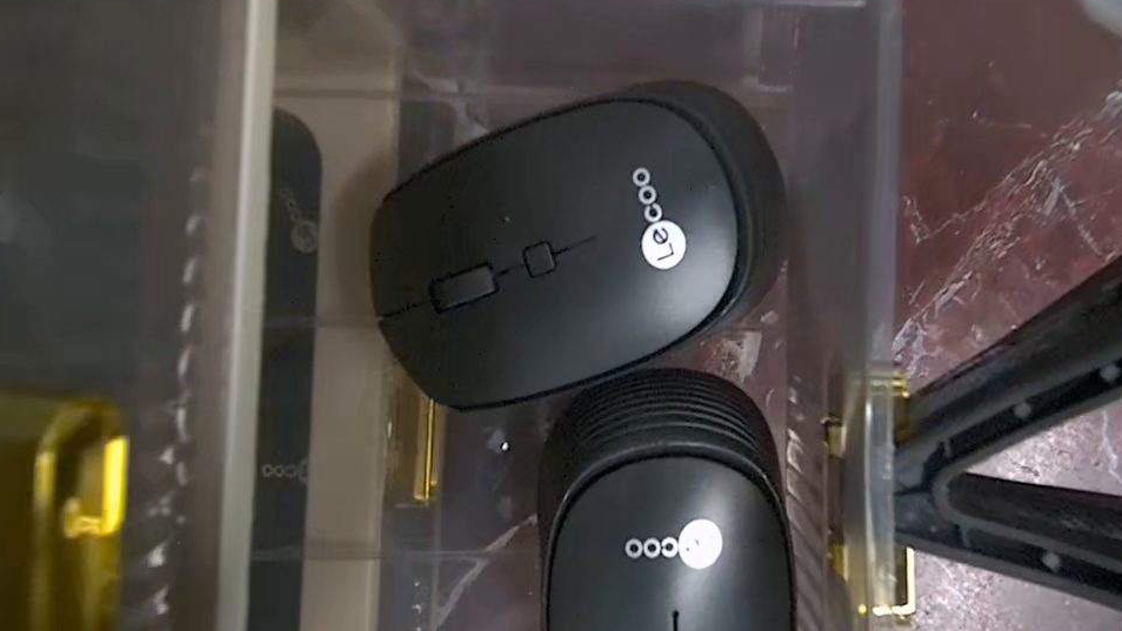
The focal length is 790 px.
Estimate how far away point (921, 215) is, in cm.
29.1
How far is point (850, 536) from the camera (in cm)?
15.0
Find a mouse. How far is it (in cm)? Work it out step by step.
Position in the image: (585, 239)
Opposite edges: (379, 318), (778, 165)
Size in the image = sqrt((778 - 379)^2 + (318 - 165)^2) = 427 px
Actual size: about 9.8 cm
Depth = focal length * actual size / size in the image = 790 * 9.8 / 427 = 18.1 cm
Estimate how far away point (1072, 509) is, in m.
0.156
